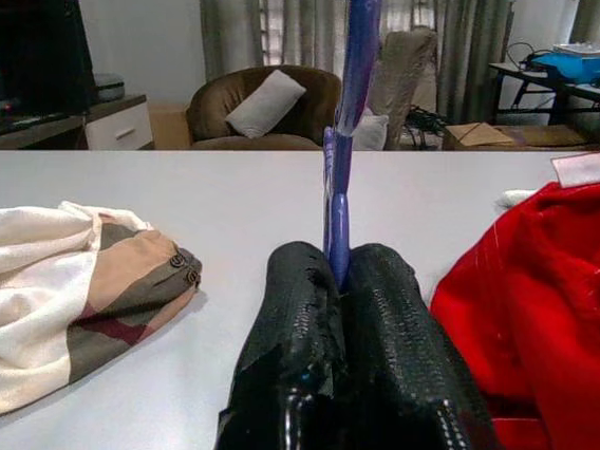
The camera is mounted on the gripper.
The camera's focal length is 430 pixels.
From the camera, how far is the surface at <560, 68>? [millimeters] Roughly is fine. Approximately 1372 mm.
How far does the surface at <545, 355> sit from the surface at <193, 371>? [millimeters] Roughly is fine. The distance is about 202 mm.
Say how far the surface at <560, 68> is from the surface at <364, 82>. [millimeters] Roughly is fine. Straight line: 1613 mm.
